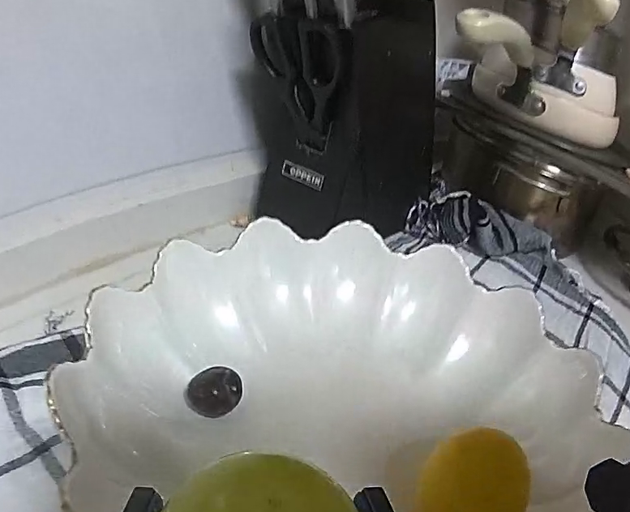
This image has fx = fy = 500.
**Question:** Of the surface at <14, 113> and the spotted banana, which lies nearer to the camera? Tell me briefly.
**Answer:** I can't find the spotted banana in this picture.

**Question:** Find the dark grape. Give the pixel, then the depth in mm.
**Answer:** <215, 391>, 249 millimetres

